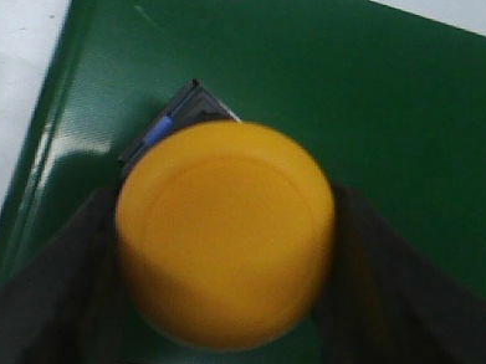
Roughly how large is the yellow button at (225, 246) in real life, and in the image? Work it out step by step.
Actual span ≈ 3.8 cm
Edge pixels: (225, 122), (225, 349)
Span in pixels = 349 - 122 = 227 px
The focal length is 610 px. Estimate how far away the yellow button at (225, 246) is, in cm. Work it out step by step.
Depth = focal length × actual span / span in pixels = 610 × 3.8 / 227 = 10.2 cm
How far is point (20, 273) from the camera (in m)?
0.08
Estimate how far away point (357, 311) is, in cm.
8.7
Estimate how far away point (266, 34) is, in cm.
23.7
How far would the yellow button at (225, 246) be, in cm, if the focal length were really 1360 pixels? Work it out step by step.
Depth = focal length × actual span / span in pixels = 1360 × 3.8 / 227 = 22.8 cm
